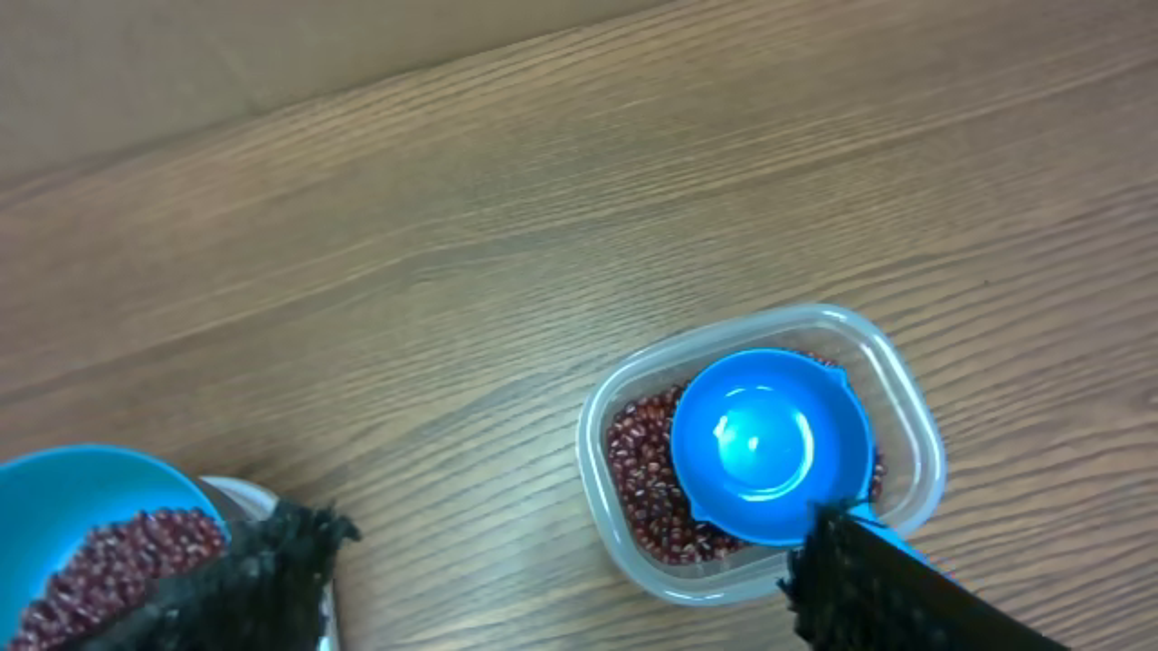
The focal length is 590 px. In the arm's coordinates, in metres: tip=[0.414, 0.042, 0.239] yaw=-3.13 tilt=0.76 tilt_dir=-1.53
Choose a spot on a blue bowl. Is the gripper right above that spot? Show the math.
Blue bowl: at (75, 489)
Where the gripper would land: (587, 527)
Offset right in the picture ≈ -0.240 m
Offset up in the picture ≈ 0.016 m
Picture right, in the arm's axes = (cos(yaw), sin(yaw)) = (cos(-3.13), sin(-3.13)) = (-1.000, -0.012)
Picture up, in the arm's axes = (-sin(yaw), cos(yaw)) = (0.012, -1.000)
Move = offset right * picture right + offset up * picture up = -0.240 * (-1.000, -0.012) + 0.016 * (0.012, -1.000) = (0.240, -0.013) m
New position = tip + move = (0.414, 0.042) + (0.240, -0.013) = (0.654, 0.029) m
Length of the move = sqrt(0.240^2 + (-0.013)^2) = 0.240 m
Lined up (within 0.02 m)? 0.240 >= 0.02, so no
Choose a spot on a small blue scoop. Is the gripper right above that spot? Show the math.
Small blue scoop: at (769, 427)
Where the gripper would land: (587, 527)
Offset right in the picture ≈ 0.092 m
Offset up in the picture ≈ 0.048 m
Picture right, in the arm's axes = (cos(yaw), sin(yaw)) = (cos(-3.13), sin(-3.13)) = (-1.000, -0.012)
Picture up, in the arm's axes = (-sin(yaw), cos(yaw)) = (0.012, -1.000)
Move = offset right * picture right + offset up * picture up = 0.092 * (-1.000, -0.012) + 0.048 * (0.012, -1.000) = (-0.091, -0.049) m
New position = tip + move = (0.414, 0.042) + (-0.091, -0.049) = (0.323, -0.007) m
Length of the move = sqrt((-0.091)^2 + (-0.049)^2) = 0.103 m
Lined up (within 0.02 m)? 0.103 >= 0.02, so no
